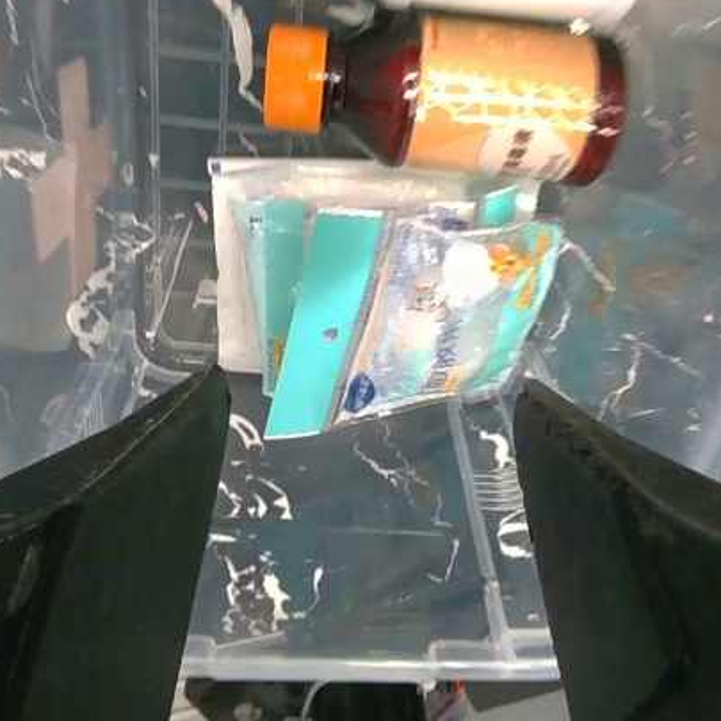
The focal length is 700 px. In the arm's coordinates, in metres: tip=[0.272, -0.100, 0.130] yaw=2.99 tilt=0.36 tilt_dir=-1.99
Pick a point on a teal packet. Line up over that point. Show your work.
Teal packet: at (413, 312)
Going straight down, the gripper lands at: (351, 270)
Offset right in the image ≈ 0.020 m
Offset up in the image ≈ -0.020 m
Image right, in the arm's axes = (cos(yaw), sin(yaw)) = (cos(2.99), sin(2.99)) = (-0.989, 0.151)
Image up, in the arm's axes = (-sin(yaw), cos(yaw)) = (-0.151, -0.989)
Move = offset right × image right + offset up × image up = 0.020 × (-0.989, 0.151) + (-0.020) × (-0.151, -0.989) = (-0.017, 0.023) m
Goal = tip + move = (0.272, -0.100) + (-0.017, 0.023) = (0.255, -0.077) m
Length of the move = √((-0.017)² + 0.023²) = 0.029 m
Lined up already (within 0.02 m)? 0.029 ≥ 0.02, so no
